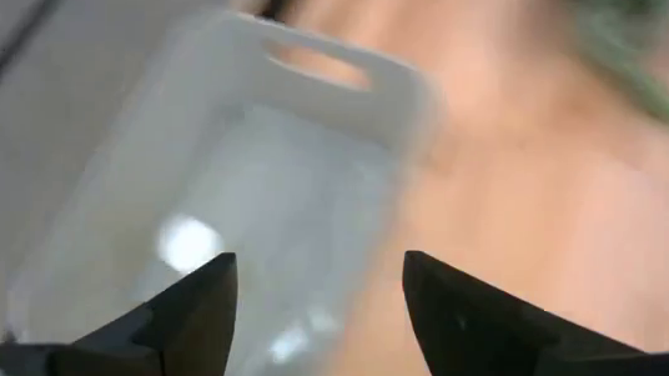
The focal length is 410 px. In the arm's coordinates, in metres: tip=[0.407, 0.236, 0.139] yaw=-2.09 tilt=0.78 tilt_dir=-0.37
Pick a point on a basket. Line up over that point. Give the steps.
Basket: pixel (297, 121)
Going straight down, the gripper lands at: (340, 328)
Offset right in the image ~ -0.023 m
Offset up in the image ~ 0.137 m
Image right, in the arm's axes = (cos(yaw), sin(yaw)) = (cos(-2.09), sin(-2.09)) = (-0.496, -0.868)
Image up, in the arm's axes = (-sin(yaw), cos(yaw)) = (0.868, -0.496)
Move = offset right * image right + offset up * image up = -0.023 * (-0.496, -0.868) + 0.137 * (0.868, -0.496) = (0.130, -0.048) m
Target = tip + move = (0.407, 0.236) + (0.130, -0.048) = (0.537, 0.188) m
Length of the move = sqrt(0.130**2 + (-0.048)**2) = 0.139 m
Already lined up (within 0.02 m)? 0.139 >= 0.02, so no
